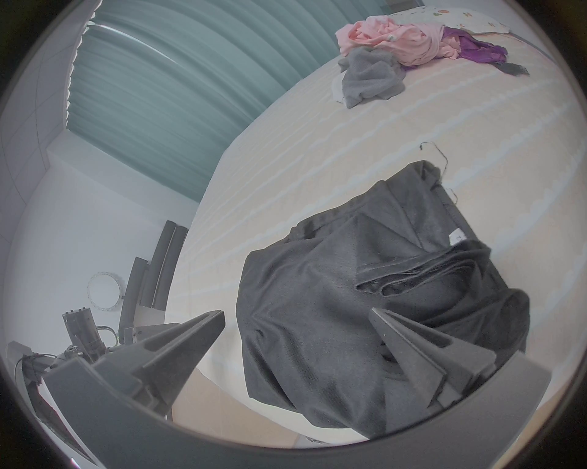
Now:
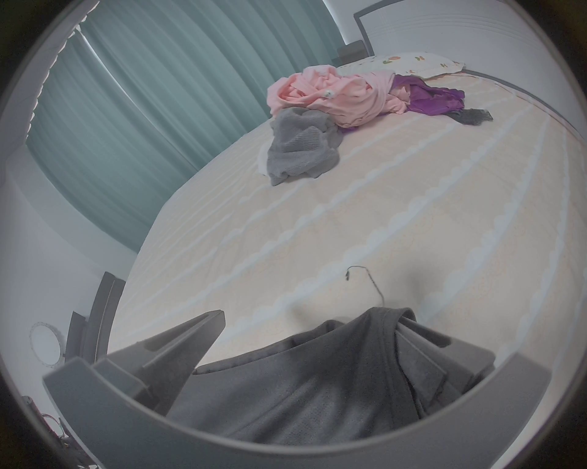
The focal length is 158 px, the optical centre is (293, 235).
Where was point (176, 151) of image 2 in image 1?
[230, 103]
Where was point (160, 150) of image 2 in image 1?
[215, 104]
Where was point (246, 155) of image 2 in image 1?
[311, 94]
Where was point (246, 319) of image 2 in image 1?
[341, 186]
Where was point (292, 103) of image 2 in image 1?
[361, 43]
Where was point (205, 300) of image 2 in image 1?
[298, 187]
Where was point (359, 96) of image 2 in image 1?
[416, 41]
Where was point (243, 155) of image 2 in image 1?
[307, 95]
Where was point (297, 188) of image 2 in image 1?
[372, 106]
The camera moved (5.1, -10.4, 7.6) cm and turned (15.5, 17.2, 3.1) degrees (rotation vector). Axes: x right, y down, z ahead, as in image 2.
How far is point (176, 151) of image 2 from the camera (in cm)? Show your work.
Same point in image 1: (230, 103)
Lens distortion: too large to triangulate
Estimated depth ≈ 107.2 cm
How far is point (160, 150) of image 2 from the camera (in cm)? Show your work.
Same point in image 1: (215, 104)
Lens distortion: too large to triangulate
Estimated depth ≈ 101.9 cm
